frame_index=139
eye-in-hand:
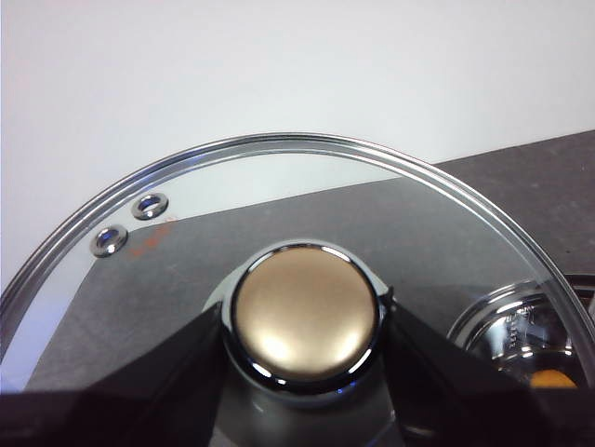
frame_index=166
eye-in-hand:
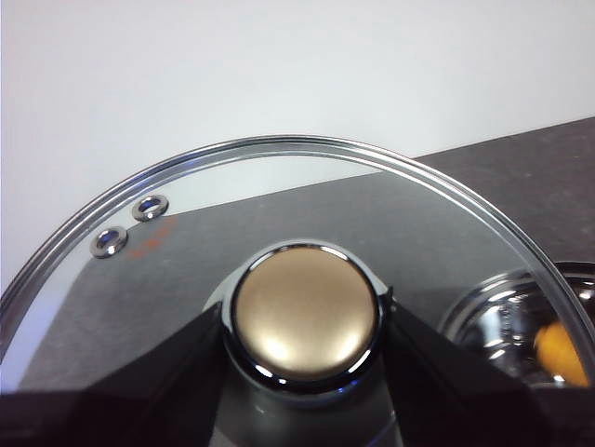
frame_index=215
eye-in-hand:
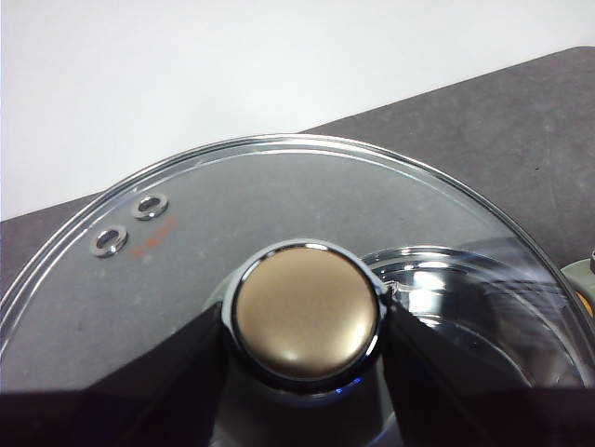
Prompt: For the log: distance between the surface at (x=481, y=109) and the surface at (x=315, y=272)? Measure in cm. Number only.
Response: 78.7

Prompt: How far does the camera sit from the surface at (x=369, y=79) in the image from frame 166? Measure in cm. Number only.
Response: 73.4

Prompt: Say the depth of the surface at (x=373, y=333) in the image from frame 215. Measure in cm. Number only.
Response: 10.7

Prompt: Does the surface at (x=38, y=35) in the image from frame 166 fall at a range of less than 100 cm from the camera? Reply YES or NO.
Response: YES

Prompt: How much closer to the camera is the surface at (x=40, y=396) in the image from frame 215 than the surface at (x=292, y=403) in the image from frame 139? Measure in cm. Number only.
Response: 5.2

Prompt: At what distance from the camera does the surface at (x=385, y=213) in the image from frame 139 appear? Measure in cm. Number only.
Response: 69.8

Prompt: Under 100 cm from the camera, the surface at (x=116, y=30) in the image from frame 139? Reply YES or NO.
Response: YES

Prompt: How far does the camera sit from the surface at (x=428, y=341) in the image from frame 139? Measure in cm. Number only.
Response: 9.8

